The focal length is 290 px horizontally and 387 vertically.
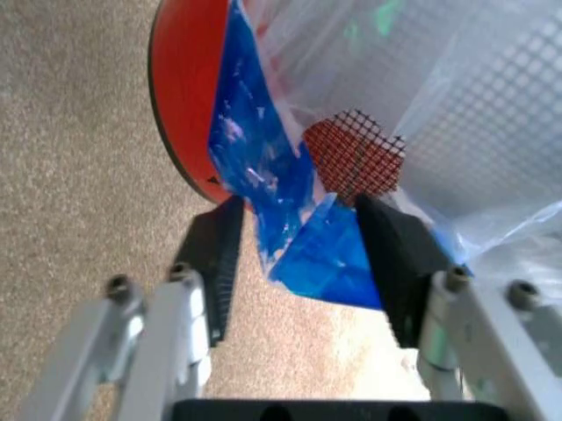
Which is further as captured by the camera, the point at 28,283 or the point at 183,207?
the point at 183,207

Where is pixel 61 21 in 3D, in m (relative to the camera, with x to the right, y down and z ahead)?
(-0.219, -0.146, 0.287)

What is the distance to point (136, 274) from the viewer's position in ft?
1.06

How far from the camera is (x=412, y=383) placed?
0.93 metres

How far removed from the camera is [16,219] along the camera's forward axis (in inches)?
9.85

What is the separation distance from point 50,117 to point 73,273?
11.6 centimetres

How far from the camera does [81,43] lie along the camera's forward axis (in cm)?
29.7

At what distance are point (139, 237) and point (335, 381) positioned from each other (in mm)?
473

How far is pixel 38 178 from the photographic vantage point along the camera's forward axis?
0.26 metres

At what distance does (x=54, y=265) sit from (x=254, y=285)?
263mm

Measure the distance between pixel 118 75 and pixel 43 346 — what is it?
0.724 feet

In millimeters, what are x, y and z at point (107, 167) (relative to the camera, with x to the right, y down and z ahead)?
(-185, -37, 309)

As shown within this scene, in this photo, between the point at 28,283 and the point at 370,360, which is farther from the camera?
the point at 370,360

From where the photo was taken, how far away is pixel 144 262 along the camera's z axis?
0.33 m

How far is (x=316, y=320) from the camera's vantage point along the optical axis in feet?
1.89

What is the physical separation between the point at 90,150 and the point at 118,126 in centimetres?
3.6

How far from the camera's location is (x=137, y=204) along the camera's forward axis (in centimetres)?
33.1

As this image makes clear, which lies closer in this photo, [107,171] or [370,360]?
[107,171]

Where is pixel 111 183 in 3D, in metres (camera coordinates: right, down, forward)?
(-0.181, -0.025, 0.311)

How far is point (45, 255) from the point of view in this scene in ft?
0.86

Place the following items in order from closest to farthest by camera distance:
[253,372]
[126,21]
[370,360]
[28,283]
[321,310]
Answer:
[28,283] < [126,21] < [253,372] < [321,310] < [370,360]

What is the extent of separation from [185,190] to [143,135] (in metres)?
0.07

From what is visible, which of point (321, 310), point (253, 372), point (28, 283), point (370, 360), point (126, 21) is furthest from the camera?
point (370, 360)
